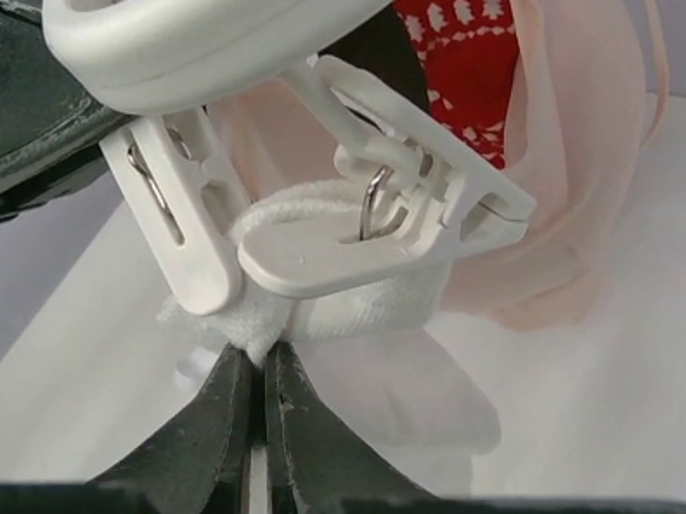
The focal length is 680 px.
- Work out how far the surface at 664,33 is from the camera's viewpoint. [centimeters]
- 50.1 centimeters
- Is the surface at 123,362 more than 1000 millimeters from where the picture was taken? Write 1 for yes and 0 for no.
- 0
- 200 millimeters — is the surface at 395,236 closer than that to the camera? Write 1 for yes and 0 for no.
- 1
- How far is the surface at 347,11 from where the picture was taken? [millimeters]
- 71 millimeters
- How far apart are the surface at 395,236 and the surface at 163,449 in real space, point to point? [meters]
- 0.062 meters
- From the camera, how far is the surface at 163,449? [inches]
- 3.3 inches
